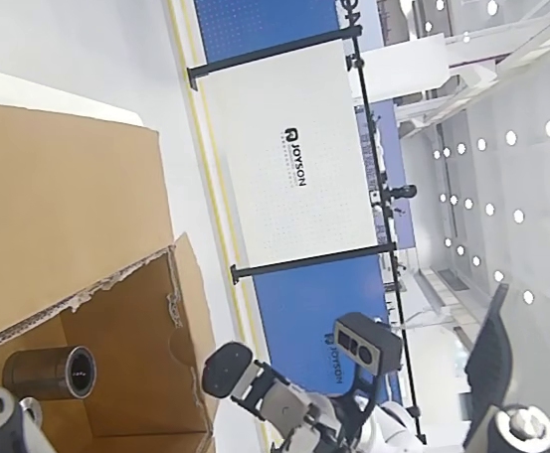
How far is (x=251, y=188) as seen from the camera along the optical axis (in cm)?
335.6

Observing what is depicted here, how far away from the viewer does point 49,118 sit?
0.30m

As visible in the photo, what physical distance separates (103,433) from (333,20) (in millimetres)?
3053

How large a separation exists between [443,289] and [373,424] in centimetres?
715.8

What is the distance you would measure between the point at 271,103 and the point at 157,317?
289.0 cm

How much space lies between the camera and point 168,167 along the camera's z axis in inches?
105.91

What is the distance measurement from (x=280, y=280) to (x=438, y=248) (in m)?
4.89

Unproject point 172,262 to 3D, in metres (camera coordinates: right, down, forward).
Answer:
(-0.110, 0.039, 0.509)

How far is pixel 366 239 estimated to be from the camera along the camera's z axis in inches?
127.93

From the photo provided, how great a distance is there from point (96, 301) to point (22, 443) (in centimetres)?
47.9

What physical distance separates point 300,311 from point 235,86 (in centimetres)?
161.4

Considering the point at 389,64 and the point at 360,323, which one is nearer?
the point at 360,323

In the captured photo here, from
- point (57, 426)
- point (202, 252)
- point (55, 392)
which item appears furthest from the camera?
point (202, 252)

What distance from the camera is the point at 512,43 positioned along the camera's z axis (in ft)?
18.31

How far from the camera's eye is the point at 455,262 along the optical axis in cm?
756.2

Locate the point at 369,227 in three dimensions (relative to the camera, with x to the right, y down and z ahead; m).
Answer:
(0.635, 0.013, 3.238)

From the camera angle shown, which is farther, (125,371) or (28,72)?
(28,72)

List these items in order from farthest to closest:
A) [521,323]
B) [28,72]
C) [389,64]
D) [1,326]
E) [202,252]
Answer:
[389,64], [202,252], [28,72], [1,326], [521,323]

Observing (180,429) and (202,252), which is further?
(202,252)

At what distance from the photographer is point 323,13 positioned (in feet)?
10.25

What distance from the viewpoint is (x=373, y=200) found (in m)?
3.28

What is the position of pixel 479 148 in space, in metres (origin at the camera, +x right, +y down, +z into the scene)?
(3.109, -1.179, 7.375)

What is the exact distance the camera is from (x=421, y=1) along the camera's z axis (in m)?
7.37
